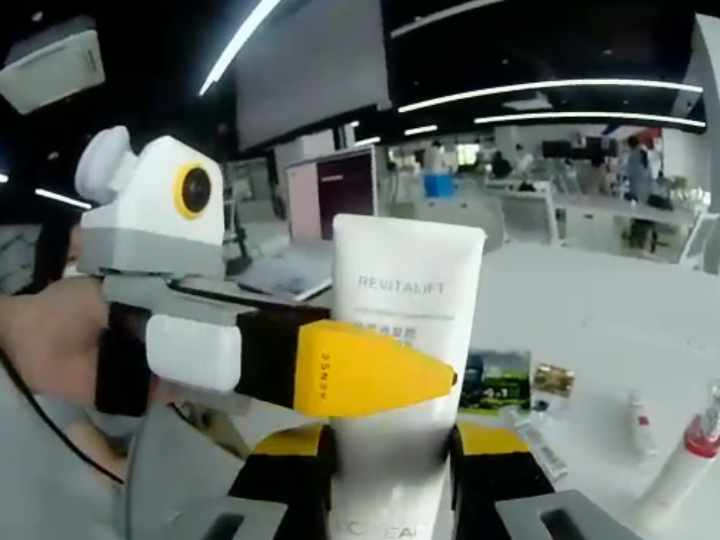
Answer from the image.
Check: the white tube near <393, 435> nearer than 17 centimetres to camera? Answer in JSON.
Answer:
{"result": true}
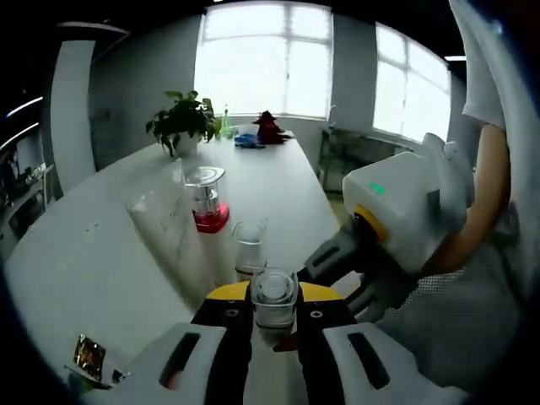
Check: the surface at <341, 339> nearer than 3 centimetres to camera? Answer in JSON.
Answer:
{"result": false}
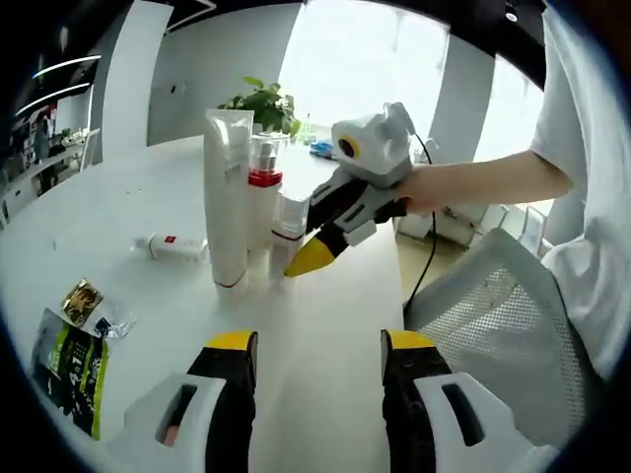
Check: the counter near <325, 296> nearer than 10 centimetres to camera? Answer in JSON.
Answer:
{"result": false}
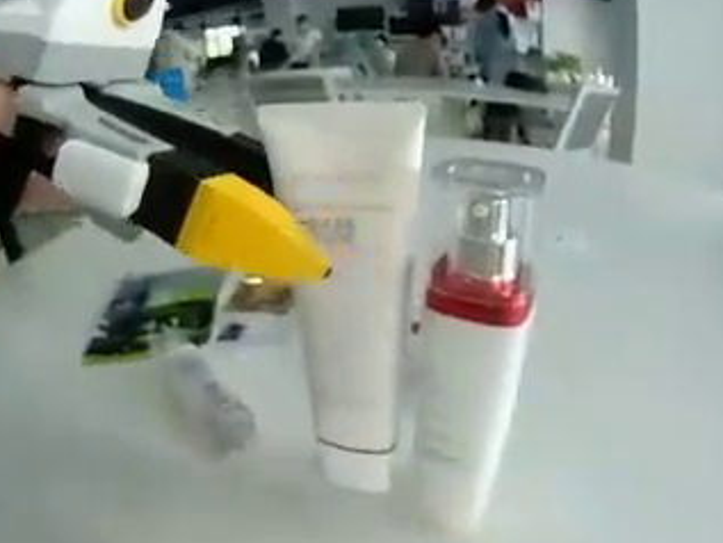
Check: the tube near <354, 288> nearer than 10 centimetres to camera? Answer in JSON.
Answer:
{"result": false}
